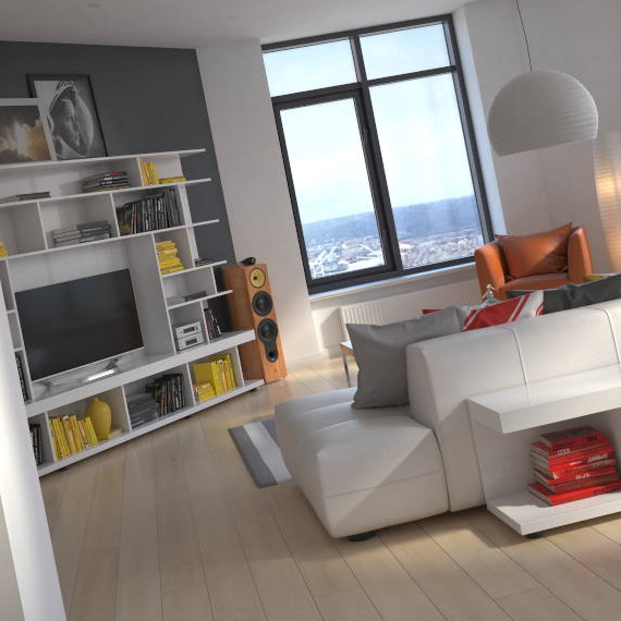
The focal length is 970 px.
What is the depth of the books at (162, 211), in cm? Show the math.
Endpoints: (166, 188), (175, 226)
Real size ~ 31.3 cm
Size in the image = sqrt((175 - 166)**2 + (226 - 188)**2) = 39 px
Depth = focal length * real size / size in the image = 970 * 31.3 / 39 = 778.5 cm
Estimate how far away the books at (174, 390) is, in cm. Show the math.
Endpoints: (169, 374), (175, 411)
Real size ~ 28.7 cm
Size in the image = sqrt((175 - 169)**2 + (411 - 374)**2) = 37 px
Depth = focal length * real size / size in the image = 970 * 28.7 / 37 = 752.4 cm
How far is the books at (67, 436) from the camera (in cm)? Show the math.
Endpoints: (62, 417), (72, 454)
Real size ~ 25.9 cm
Size in the image = sqrt((72 - 62)**2 + (454 - 417)**2) = 38 px
Depth = focal length * real size / size in the image = 970 * 25.9 / 38 = 661.1 cm
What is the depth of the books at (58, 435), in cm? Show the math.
Endpoints: (54, 416), (63, 457)
Real size ~ 28.1 cm
Size in the image = sqrt((63 - 54)**2 + (457 - 416)**2) = 42 px
Depth = focal length * real size / size in the image = 970 * 28.1 / 42 = 649.0 cm
